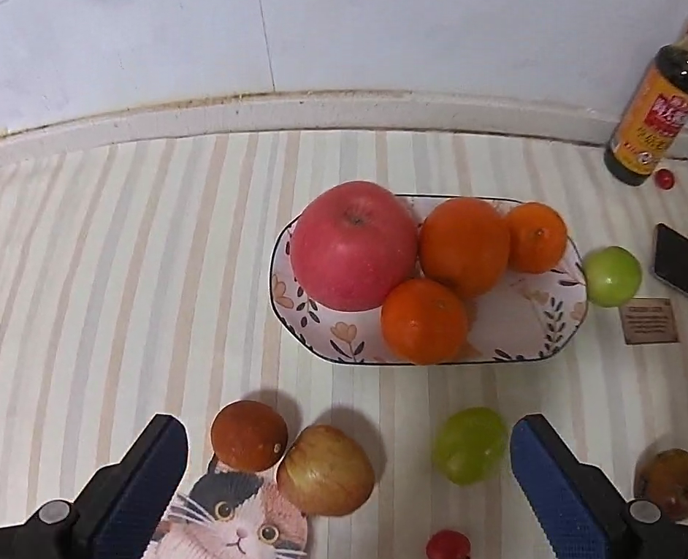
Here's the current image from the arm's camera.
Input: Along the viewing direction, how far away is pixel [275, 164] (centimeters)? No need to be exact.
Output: Somewhere near 45 cm.
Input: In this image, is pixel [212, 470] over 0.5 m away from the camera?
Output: no
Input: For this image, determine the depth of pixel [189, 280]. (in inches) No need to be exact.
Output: Roughly 15 in from the viewpoint.
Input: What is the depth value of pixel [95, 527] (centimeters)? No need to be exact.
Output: Somewhere near 6 cm.
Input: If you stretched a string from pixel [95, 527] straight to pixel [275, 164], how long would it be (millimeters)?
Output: I get 418 mm.
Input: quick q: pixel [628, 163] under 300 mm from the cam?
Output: no
